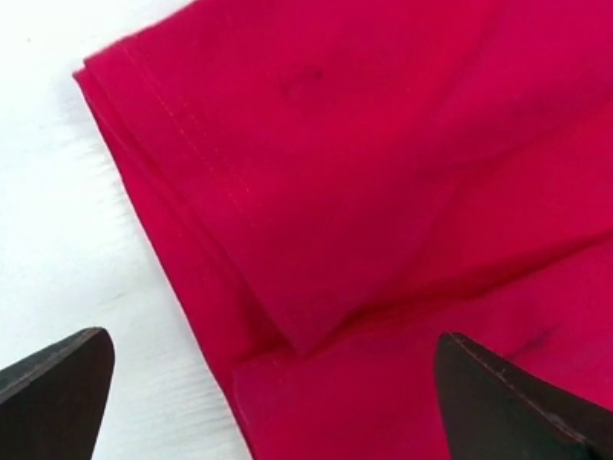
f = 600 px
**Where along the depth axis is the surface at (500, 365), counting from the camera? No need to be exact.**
About 5 inches.

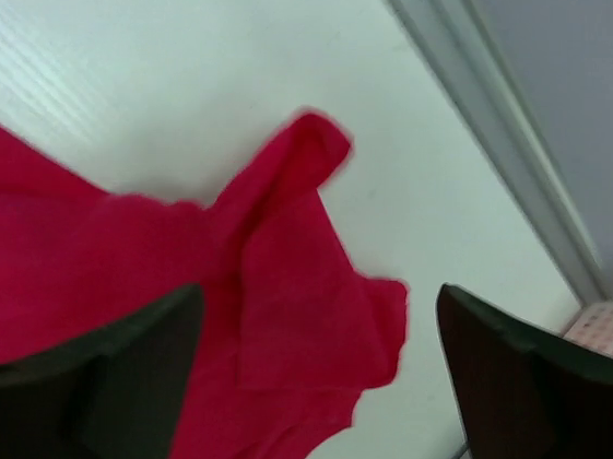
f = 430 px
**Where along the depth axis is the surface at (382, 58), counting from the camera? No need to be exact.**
About 11 inches.

